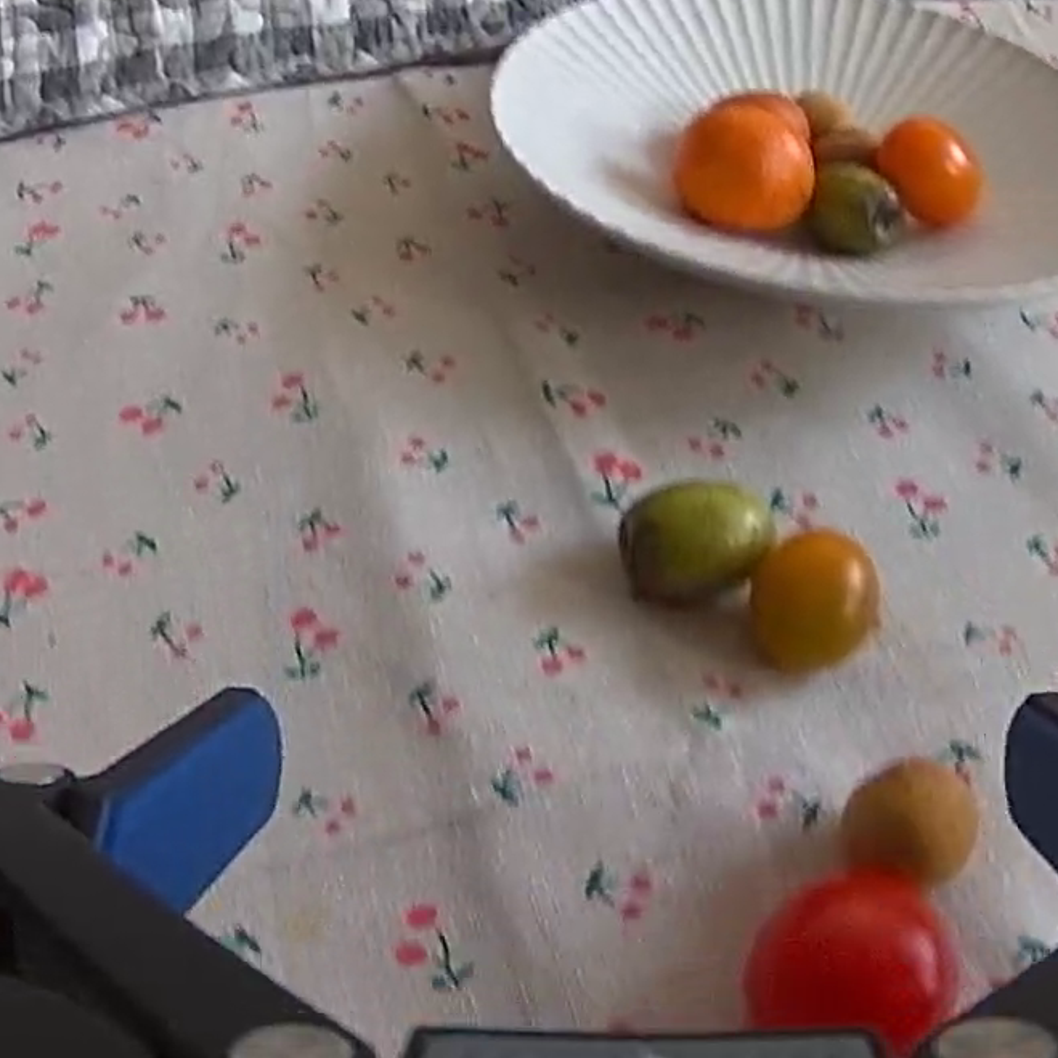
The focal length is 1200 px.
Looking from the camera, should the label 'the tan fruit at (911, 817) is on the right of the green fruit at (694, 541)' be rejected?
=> No
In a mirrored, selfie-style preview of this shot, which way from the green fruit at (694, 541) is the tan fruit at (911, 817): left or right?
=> Left
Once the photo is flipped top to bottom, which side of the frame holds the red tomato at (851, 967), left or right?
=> Right
